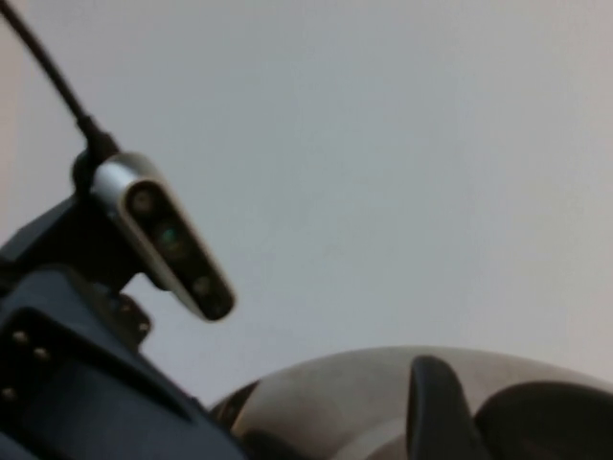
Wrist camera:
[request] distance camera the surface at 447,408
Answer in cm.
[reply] 9.4 centimeters.
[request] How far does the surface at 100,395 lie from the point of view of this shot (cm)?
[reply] Estimated at 13.5 centimeters.
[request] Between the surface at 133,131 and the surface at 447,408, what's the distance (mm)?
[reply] About 559 millimeters.
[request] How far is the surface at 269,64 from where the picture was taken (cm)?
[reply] The camera is 56.1 centimeters from the surface at 269,64.
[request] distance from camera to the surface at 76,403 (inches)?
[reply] Approximately 5.3 inches.
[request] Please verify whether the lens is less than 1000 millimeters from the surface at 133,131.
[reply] yes
